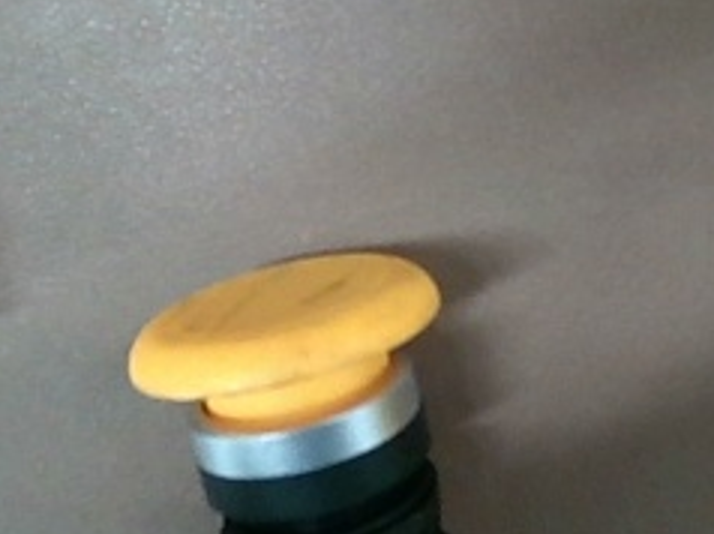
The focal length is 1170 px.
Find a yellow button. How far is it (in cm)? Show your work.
Pixel: (280, 346)
Opposite edges: (145, 392), (438, 294)
Size in the image = sqrt((438 - 145)^2 + (392 - 294)^2) = 309 px
Real size ≈ 3.7 cm
Depth = focal length * real size / size in the image = 1170 * 3.7 / 309 = 14.0 cm
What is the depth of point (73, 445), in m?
0.18
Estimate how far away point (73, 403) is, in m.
0.17
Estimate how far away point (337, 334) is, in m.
0.13
